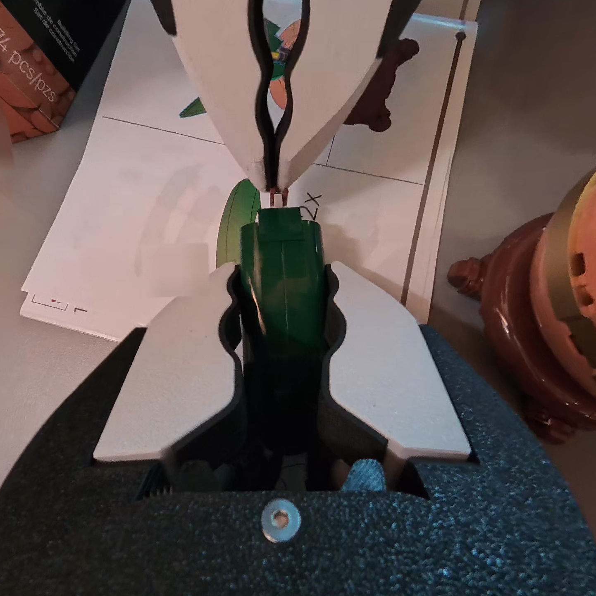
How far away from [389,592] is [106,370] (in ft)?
0.23

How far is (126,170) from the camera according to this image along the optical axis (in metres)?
0.16

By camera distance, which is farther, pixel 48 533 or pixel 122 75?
pixel 122 75

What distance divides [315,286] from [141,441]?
2.83 inches

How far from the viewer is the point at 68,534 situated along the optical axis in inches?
2.01

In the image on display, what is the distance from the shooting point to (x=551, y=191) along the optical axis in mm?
154

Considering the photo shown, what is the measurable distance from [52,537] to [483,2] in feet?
0.88

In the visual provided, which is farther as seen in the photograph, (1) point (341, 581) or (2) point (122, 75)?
(2) point (122, 75)

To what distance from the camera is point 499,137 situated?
16.0 cm

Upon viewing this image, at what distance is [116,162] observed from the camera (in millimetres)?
161

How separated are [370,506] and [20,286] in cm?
17.5

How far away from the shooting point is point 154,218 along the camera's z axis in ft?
0.51

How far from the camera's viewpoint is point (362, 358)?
8.4cm

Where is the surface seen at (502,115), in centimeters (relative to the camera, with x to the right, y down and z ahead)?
(9.7, -8.8, 16.2)

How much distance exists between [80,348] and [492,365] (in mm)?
173

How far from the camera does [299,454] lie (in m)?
0.12

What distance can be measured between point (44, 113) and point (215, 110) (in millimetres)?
117

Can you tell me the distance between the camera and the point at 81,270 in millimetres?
150

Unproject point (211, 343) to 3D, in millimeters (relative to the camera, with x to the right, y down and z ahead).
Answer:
(-23, 12, 87)

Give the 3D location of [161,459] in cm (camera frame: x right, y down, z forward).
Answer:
(-2.6, 3.0, 6.2)
